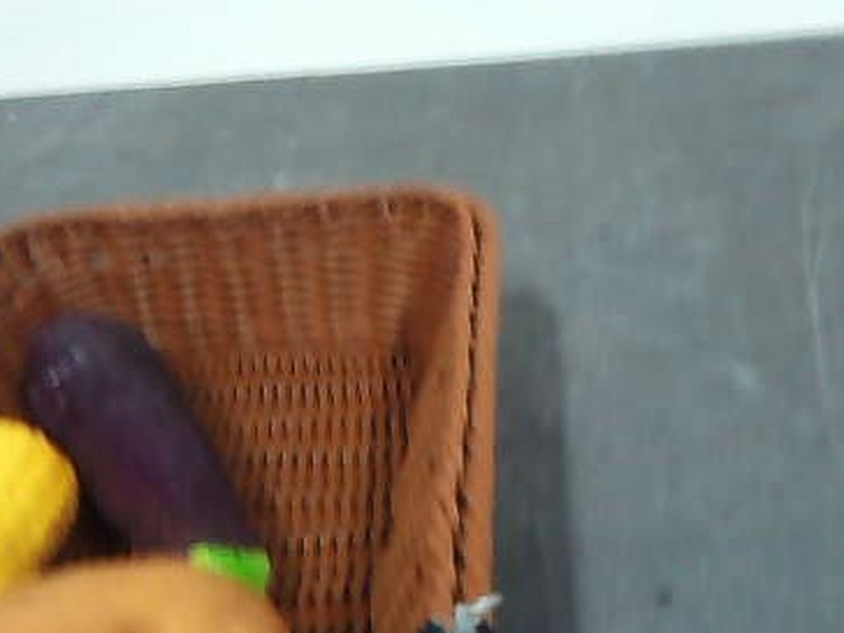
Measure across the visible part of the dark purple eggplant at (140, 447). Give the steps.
True size ≈ 3.9 cm
Edges: (81, 488), (194, 411)
Apparent size = √((194 − 81)² + (488 − 411)²) = 137 px
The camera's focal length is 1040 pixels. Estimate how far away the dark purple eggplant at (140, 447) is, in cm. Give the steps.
Distance from the camera = focal length × true size / apparent size = 1040 × 3.9 / 137 = 29.6 cm
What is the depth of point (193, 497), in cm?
28.3
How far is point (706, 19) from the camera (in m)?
0.67
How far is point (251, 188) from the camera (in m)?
0.56
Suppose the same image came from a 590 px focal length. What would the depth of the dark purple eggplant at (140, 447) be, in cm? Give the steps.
Distance from the camera = focal length × true size / apparent size = 590 × 3.9 / 137 = 16.8 cm
